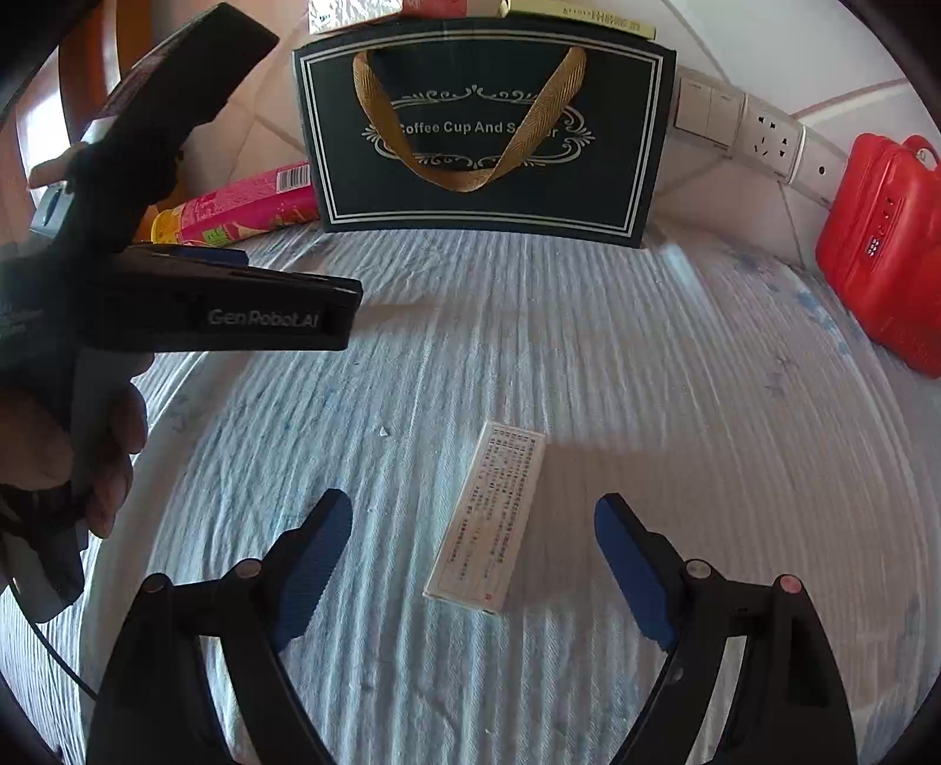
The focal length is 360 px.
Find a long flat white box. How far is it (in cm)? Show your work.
Location: (487, 518)
Opposite edges: (456, 506), (526, 527)
Size in the image = √((526 − 456)² + (527 − 506)²) = 73 px
Physical size ≈ 2.7 cm
Distance from the camera = focal length × physical size ÷ size in the image = 360 × 2.7 ÷ 73 = 13.3 cm
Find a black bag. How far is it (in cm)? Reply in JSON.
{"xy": [483, 129], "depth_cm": 19.7}
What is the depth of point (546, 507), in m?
0.137
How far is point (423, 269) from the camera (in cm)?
23.6
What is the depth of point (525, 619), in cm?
11.0
